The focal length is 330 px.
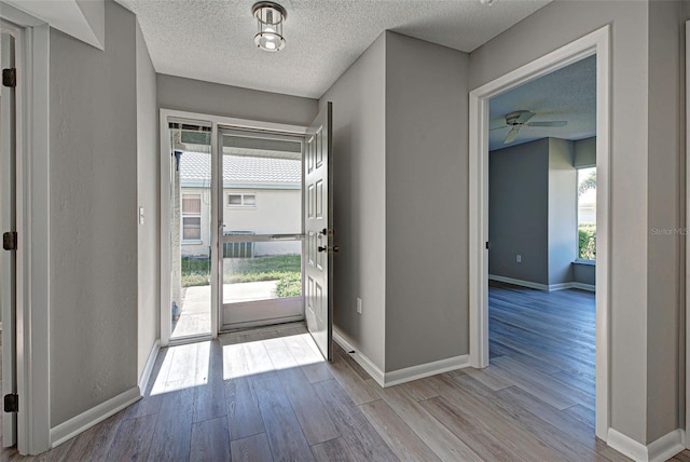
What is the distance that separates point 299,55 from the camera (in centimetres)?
260

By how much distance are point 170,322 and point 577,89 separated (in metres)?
4.68

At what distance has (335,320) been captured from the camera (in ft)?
10.6

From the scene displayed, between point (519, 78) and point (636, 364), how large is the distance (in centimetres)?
176

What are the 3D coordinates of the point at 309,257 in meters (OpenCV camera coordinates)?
(-0.34, 0.26, 3.24)

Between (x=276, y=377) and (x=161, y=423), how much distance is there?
763 mm

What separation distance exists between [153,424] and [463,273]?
225cm

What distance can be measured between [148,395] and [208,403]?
0.44 metres

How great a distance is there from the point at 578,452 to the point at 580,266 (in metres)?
4.89

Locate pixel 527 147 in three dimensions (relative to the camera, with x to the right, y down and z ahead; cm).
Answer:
(322, -147, 581)

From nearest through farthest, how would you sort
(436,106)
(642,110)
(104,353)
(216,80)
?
(642,110) → (104,353) → (436,106) → (216,80)

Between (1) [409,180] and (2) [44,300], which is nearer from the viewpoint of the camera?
(2) [44,300]

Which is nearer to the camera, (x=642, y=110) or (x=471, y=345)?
(x=642, y=110)

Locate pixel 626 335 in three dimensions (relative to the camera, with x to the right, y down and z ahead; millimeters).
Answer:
(1375, 507, 1607)

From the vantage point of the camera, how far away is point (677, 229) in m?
1.62

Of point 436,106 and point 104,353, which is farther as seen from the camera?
point 436,106

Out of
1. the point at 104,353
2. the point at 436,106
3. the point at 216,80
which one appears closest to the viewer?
the point at 104,353

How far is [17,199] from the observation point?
1.62m

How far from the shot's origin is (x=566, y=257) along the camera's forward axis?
562 centimetres

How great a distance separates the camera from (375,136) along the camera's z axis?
7.86 ft

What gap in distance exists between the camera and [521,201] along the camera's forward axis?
5.97m

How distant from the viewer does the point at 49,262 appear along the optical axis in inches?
65.7

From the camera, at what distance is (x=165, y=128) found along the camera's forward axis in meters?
2.94
